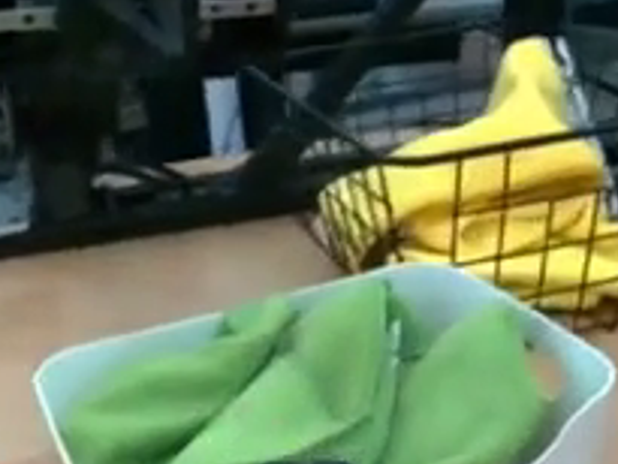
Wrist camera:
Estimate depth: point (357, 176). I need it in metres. approx. 0.634 m
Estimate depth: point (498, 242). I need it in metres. approx. 0.589 m
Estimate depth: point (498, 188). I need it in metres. approx. 0.600 m
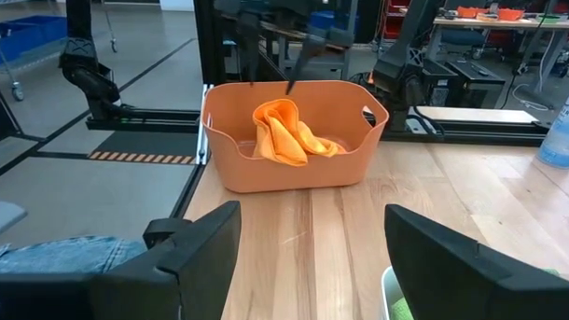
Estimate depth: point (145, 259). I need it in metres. approx. 0.063 m
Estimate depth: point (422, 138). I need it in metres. approx. 0.603 m
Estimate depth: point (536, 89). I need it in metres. approx. 3.086 m
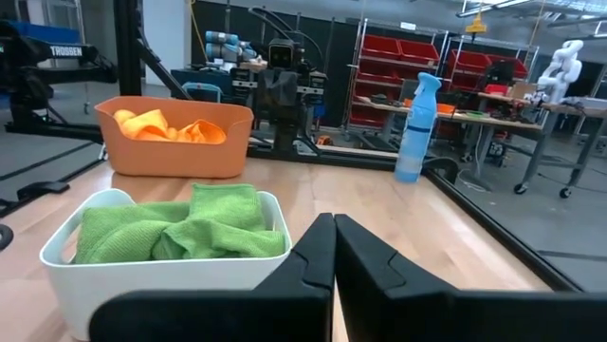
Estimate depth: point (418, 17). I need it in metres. approx. 4.182 m
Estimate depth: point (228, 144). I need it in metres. approx. 0.562 m
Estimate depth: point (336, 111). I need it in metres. approx. 4.214 m
